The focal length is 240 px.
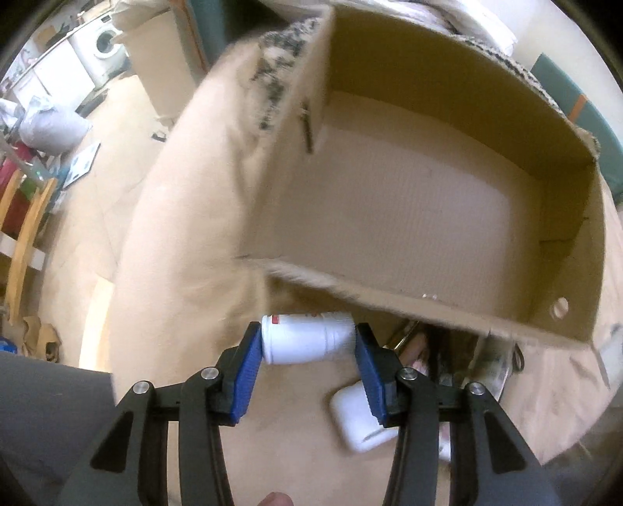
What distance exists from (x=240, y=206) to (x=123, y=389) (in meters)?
0.204

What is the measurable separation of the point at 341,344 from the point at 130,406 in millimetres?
91

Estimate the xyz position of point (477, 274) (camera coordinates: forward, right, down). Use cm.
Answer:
(17.7, 15.1, 0.8)

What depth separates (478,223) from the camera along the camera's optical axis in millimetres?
178

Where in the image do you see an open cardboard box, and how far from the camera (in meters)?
(409,202), 0.181 meters

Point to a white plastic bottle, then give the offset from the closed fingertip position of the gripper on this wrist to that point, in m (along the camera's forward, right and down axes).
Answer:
(308, 341), offset (-0.028, 0.000, -0.001)

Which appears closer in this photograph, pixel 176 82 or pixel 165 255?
pixel 165 255

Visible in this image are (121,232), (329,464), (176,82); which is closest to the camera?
(329,464)

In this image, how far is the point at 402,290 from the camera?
17.8 cm

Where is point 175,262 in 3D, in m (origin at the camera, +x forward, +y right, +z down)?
(0.184, -0.115, -0.002)

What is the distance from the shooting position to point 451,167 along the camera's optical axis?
178 millimetres

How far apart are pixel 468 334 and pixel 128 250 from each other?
32.7 cm

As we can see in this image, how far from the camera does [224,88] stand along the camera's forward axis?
10.18 inches

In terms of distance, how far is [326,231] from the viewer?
7.20 inches

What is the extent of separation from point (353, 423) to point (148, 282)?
0.666 feet

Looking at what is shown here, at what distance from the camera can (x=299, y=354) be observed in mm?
103

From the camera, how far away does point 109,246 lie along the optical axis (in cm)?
68.4

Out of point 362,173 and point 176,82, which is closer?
point 362,173

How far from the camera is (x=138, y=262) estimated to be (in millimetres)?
185
